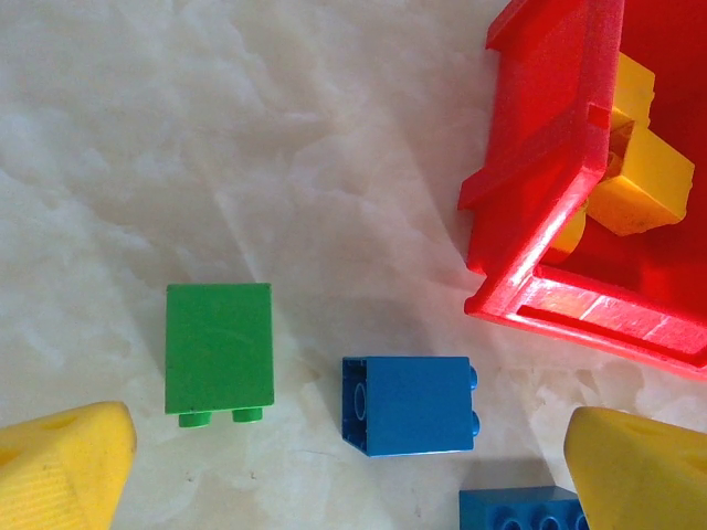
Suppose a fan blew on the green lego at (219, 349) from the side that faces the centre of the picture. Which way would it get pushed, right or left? left
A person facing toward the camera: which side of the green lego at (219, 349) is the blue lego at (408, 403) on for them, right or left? left
